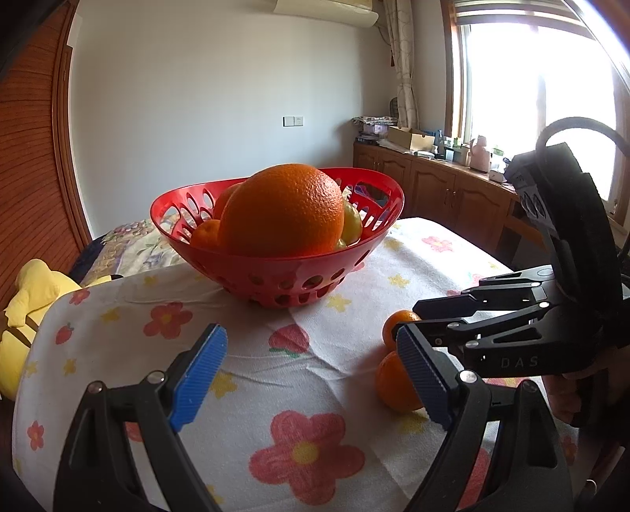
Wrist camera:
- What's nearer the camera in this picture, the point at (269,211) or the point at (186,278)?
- the point at (269,211)
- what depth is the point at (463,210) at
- about 118.6 cm
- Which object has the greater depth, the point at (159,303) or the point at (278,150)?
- the point at (278,150)
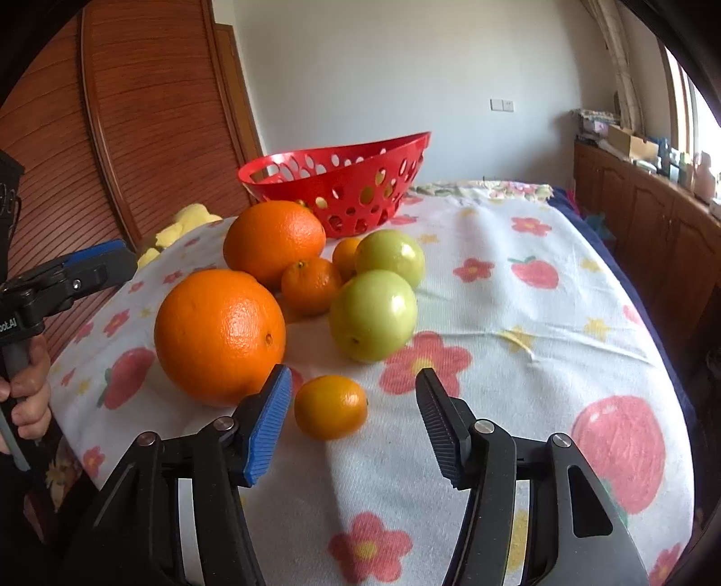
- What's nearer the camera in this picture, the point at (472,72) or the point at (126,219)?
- the point at (126,219)
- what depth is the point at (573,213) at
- about 84.4 cm
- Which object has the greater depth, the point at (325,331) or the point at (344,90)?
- the point at (344,90)
